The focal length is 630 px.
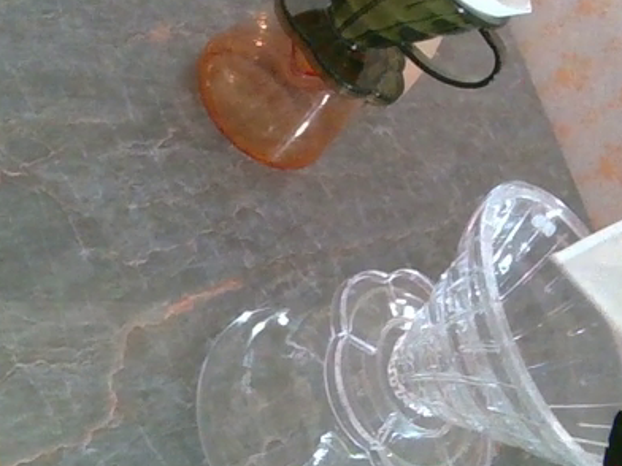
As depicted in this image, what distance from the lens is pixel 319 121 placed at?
1.229ft

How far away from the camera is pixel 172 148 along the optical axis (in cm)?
35.7

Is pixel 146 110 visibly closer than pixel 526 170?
Yes

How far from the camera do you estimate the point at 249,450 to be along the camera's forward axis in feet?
1.02

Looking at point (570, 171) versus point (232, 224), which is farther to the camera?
point (570, 171)

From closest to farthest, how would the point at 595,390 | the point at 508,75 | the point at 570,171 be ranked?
the point at 595,390 → the point at 508,75 → the point at 570,171

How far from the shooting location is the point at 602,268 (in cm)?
20.6

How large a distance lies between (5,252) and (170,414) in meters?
0.10

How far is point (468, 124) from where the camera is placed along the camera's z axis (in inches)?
24.83

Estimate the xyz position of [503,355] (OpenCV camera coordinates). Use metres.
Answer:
(0.055, 0.035, 0.181)

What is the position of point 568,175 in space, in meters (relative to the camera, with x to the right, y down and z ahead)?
(0.308, -0.070, 0.754)

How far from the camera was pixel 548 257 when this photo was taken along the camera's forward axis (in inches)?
9.93

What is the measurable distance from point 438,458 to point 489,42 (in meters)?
0.20

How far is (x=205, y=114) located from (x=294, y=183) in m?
0.07

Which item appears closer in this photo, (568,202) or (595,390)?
(595,390)

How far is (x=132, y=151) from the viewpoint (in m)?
0.34

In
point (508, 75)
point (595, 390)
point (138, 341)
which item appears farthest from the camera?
point (508, 75)

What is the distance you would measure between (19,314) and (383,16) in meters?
0.22

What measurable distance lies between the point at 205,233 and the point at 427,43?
0.813 ft

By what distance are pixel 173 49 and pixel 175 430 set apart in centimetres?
23.2

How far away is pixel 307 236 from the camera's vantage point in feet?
1.32

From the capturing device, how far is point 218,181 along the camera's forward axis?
37.1 cm

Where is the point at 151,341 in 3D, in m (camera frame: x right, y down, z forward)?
(-0.077, 0.052, 0.300)
